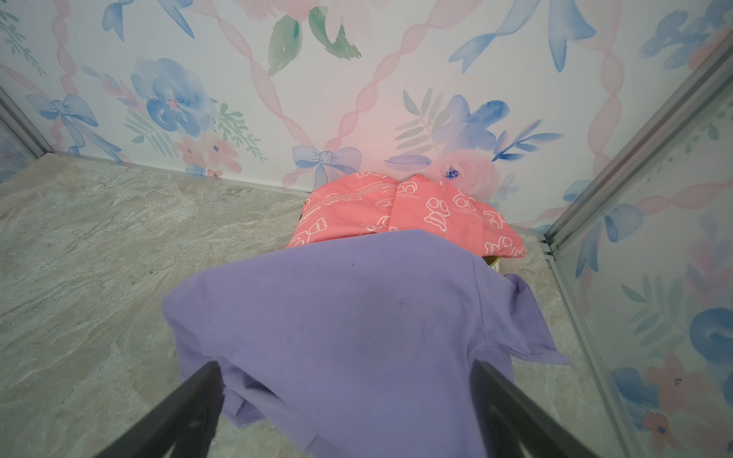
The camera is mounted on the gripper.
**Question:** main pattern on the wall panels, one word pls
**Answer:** floral

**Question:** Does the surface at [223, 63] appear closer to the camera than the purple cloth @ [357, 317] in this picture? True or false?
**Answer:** False.

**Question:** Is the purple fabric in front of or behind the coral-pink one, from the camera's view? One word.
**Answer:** front

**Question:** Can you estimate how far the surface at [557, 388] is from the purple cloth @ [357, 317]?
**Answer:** 316 mm.

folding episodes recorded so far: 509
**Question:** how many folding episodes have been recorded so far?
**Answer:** 509 episodes

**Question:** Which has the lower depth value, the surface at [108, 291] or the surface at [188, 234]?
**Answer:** The surface at [108, 291].

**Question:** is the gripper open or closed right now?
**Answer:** it's open

